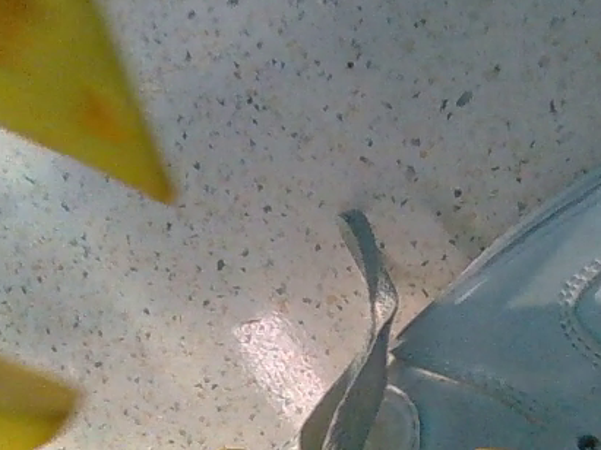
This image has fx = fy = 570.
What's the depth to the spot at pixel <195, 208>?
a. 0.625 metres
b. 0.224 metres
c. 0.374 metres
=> b.
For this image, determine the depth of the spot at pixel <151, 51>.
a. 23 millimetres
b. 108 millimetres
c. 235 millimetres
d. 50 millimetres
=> c.
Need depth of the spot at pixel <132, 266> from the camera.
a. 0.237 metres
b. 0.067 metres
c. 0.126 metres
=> a.
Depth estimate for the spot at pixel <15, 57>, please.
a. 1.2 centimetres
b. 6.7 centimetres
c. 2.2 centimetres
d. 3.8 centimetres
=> b.
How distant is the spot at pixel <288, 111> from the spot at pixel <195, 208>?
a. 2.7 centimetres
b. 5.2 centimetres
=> b.
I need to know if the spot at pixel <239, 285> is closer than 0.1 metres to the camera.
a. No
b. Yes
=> a.
